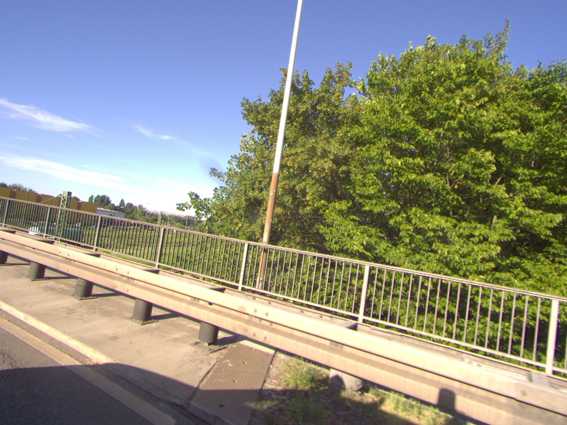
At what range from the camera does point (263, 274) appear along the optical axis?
6.98 metres

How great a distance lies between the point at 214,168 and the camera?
15.2 metres

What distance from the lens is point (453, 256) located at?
6304 millimetres

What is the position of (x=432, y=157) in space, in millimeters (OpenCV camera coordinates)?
(3374, -1187, 7787)

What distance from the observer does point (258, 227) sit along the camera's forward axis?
28.2ft

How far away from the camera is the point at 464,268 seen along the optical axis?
632 cm

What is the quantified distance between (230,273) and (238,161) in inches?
319

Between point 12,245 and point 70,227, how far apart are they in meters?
5.00

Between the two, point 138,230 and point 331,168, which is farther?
point 138,230

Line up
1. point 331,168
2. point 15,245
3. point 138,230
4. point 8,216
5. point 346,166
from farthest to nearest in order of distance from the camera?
point 8,216 > point 138,230 > point 346,166 > point 331,168 > point 15,245

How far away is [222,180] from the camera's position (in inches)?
600

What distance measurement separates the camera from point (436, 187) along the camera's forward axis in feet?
23.6

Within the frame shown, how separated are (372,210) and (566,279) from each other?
4.02 meters

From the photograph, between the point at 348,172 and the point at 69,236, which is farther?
the point at 69,236

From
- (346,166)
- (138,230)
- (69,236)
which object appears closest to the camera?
(346,166)

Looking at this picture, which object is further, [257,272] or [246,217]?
[246,217]

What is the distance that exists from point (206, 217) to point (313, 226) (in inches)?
182

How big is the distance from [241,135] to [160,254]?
8.77 meters

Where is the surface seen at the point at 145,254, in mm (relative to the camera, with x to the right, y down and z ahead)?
(-3313, 963, 8543)

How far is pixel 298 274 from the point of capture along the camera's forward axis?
734 cm

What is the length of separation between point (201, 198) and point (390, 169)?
340 inches

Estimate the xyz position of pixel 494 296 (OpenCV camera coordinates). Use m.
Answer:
(3.64, 1.39, 5.85)

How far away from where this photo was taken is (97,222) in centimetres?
965
